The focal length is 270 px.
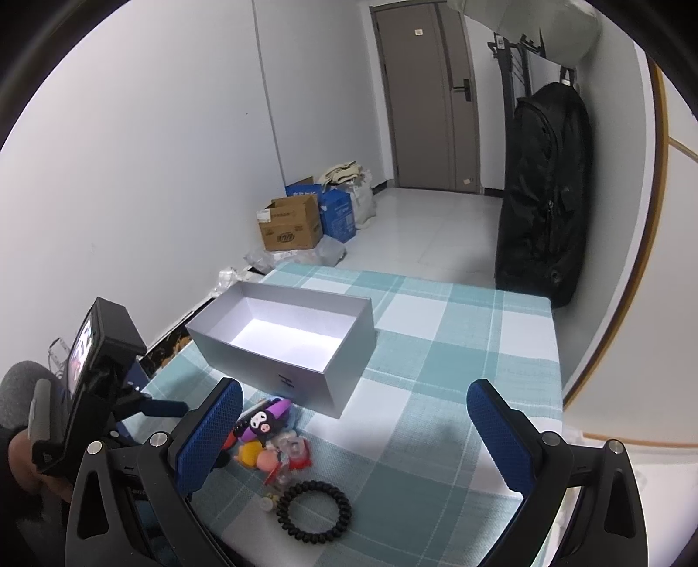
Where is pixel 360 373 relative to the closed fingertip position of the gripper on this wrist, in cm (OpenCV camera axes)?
(0.2, 3.2, 12.4)

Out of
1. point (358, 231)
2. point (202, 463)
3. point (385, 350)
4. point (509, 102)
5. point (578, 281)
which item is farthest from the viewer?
point (358, 231)

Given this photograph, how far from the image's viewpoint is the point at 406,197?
2.18m

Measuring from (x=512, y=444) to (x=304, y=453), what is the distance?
0.17 m

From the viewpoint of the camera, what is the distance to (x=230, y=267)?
3.812 feet

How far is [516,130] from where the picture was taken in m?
0.34

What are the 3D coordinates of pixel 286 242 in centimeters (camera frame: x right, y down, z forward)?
(-32.8, -28.1, 121.7)

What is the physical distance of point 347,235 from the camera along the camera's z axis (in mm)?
1537

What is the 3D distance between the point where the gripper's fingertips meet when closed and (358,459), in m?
0.10

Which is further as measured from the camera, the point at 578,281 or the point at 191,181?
the point at 191,181

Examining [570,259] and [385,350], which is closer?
[385,350]

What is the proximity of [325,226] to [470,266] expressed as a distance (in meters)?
0.76

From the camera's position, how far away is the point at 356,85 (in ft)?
5.43

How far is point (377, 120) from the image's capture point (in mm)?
2063

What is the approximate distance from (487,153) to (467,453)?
2.42 metres

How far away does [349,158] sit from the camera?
6.044 ft

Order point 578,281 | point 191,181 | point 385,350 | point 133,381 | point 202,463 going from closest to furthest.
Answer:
1. point 202,463
2. point 385,350
3. point 578,281
4. point 133,381
5. point 191,181

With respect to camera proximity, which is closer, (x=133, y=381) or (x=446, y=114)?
(x=133, y=381)

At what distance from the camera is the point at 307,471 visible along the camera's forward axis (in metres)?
0.18

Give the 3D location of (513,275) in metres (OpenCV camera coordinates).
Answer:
(0.292, -0.049, 0.439)

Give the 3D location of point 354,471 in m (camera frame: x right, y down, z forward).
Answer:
(-0.001, 0.129, 0.177)

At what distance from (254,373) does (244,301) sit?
0.436ft

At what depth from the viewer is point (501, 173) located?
74.63 inches

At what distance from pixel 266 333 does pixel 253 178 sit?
113.5cm

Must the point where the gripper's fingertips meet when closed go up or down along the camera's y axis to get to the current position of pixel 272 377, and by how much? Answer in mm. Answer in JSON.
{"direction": "down", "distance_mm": 28}

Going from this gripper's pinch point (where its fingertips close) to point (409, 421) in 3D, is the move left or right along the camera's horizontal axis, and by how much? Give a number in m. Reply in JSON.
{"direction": "right", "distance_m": 0.043}

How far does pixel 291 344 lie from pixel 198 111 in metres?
1.14
